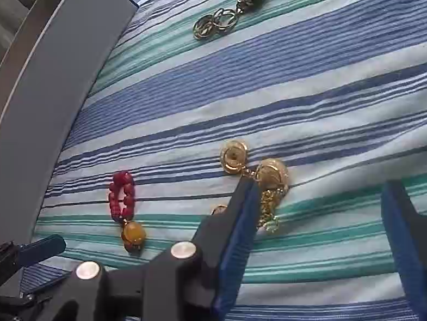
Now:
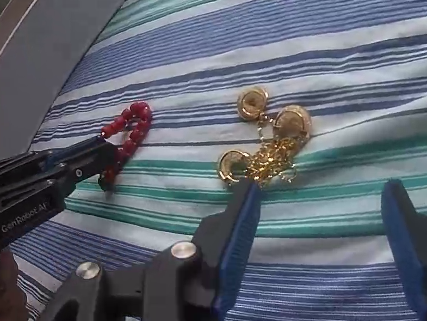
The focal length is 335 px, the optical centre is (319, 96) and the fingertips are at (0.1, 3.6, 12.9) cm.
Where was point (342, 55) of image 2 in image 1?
[313, 102]
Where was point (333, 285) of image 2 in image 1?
out of view
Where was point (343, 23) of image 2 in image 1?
[312, 67]
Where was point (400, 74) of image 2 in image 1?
[369, 118]
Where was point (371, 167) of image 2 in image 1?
[345, 213]
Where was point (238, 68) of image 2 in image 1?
[218, 121]
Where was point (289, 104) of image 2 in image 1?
[266, 157]
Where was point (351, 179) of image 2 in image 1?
[328, 226]
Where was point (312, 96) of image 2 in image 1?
[287, 147]
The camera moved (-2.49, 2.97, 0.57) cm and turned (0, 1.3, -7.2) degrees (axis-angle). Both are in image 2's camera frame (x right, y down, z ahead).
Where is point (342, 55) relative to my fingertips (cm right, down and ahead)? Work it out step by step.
Same point in image 1: (313, 102)
Lens distortion: small
Without the rotation = (313, 102) rotated by (0, -1.3, 7.2) degrees = (305, 101)
Shift in y = 101 - 55 = 46 px
Pixels from centre = 101 - 96 = 5 px
Depth = (focal length * move down - pixels from centre * move ahead) / shift = (335 * 2.97 - 5 * 0.57) / 46 = (994.95 - 2.85) / 46 = 992.1 / 46 = 21.6 cm
Right of the camera = (x - centre x) * depth / focal length = (342 - 319) * 21.6 / 335 = 1.5 cm
Down from the camera = (y - centre y) * depth / focal length = (55 - 96) * 21.6 / 335 = -2.6 cm
Offset = (right, down, depth) - fingertips = (1.5, -2.6, 21.6) - (0.1, 3.6, 12.9) = (1.4, -6.2, 8.7) cm
Between the fingers? no
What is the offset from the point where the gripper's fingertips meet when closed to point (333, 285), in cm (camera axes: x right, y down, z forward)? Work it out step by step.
Same point in image 1: out of view, so can't triangulate
Depth: about 14.8 cm
Right of the camera: about 0.7 cm
Down from the camera: about 9.4 cm
Offset = (right, down, depth) - fingertips = (0.7, 9.4, 14.8) - (0.1, 3.6, 12.9) = (0.6, 5.8, 1.9) cm
Between the fingers? no
